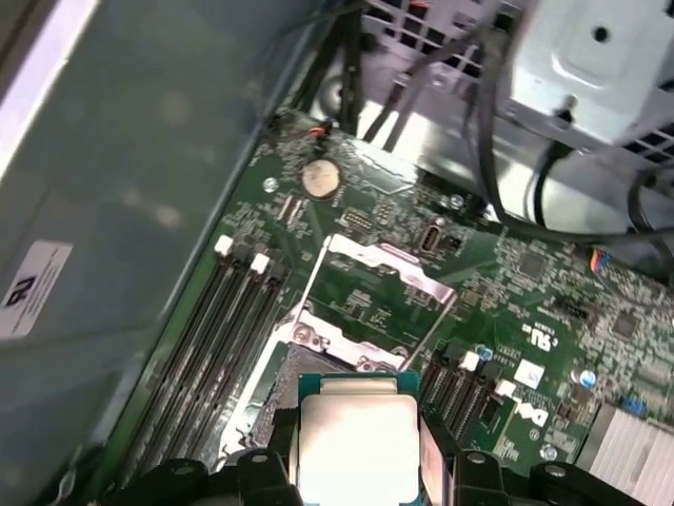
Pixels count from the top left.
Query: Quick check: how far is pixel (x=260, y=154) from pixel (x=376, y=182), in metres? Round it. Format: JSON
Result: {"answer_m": 0.07}
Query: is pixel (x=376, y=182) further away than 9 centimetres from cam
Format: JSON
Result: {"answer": true}
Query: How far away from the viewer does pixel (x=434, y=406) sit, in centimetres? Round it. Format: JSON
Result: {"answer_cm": 22}
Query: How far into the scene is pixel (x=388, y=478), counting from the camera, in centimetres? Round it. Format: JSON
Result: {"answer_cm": 15}
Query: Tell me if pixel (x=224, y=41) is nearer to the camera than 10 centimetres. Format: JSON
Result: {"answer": false}
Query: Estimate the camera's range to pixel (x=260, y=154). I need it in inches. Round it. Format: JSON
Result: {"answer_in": 9}
